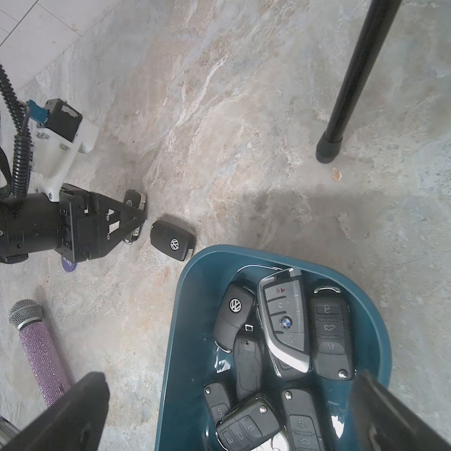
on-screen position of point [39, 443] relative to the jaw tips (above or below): Below.
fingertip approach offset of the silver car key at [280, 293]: 115 mm.
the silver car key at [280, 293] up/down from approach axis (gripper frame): Down 51 mm.
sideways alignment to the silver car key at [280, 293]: Right 46 mm.
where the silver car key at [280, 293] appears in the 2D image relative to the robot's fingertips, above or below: Above.
